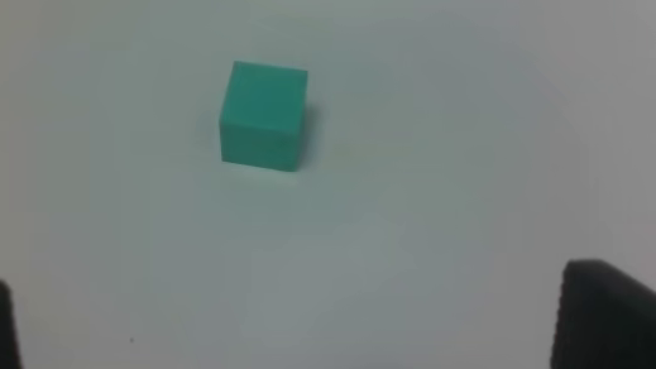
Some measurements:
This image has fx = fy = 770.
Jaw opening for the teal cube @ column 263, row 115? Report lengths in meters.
0.043 m

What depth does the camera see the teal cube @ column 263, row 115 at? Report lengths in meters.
0.391 m

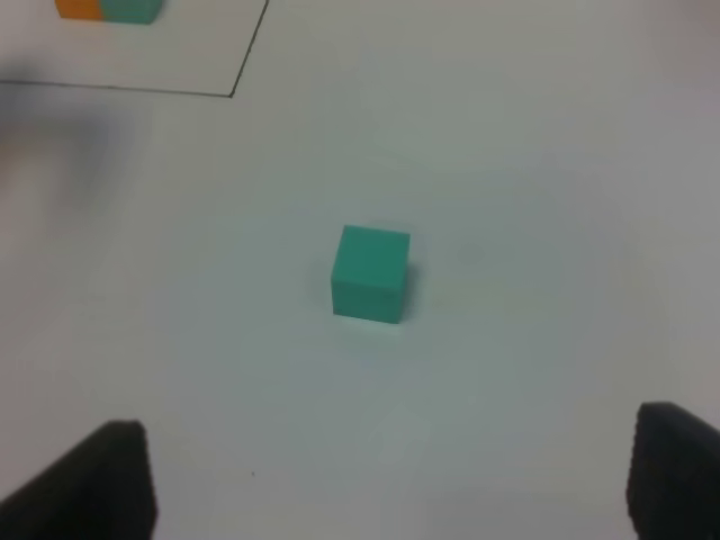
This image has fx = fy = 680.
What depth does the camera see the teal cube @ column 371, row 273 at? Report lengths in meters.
0.391 m

